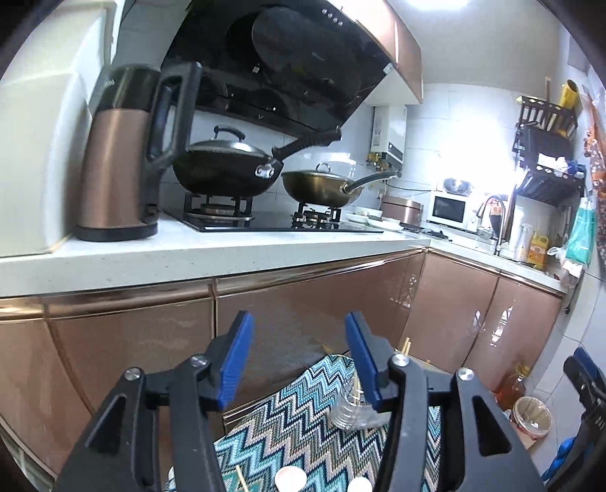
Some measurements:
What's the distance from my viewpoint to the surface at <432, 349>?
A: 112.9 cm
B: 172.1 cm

A

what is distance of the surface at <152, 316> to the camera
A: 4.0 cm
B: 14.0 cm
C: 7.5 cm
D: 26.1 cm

D

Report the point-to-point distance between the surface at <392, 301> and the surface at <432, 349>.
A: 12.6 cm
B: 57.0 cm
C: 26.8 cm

B

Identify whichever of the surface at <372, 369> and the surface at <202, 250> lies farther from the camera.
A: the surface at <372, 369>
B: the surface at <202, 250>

B

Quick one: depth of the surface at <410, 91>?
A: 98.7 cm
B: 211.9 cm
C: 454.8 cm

A

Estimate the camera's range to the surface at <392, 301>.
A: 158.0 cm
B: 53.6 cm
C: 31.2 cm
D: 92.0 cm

D

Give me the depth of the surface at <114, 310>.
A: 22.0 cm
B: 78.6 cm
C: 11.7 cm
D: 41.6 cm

A

